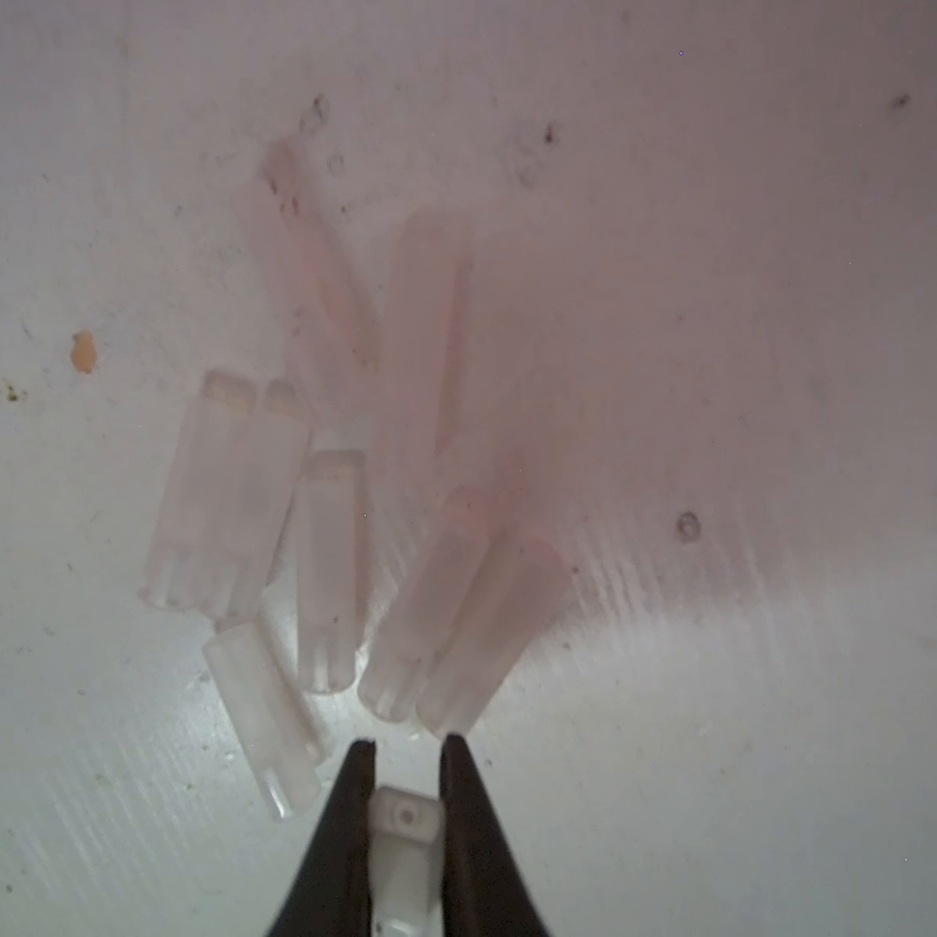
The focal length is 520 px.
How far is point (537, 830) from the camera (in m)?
0.129
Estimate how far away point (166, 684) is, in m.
0.129
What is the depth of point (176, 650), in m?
0.126
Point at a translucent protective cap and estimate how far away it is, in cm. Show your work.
Pixel: (263, 704)
Edge pixels: (229, 628), (306, 807)
Size in the image = √((306 − 229)² + (807 − 628)²) = 195 px
Real size ≈ 4.9 cm
Distance from the camera = focal length × real size ÷ size in the image = 520 × 4.9 ÷ 195 = 13.1 cm
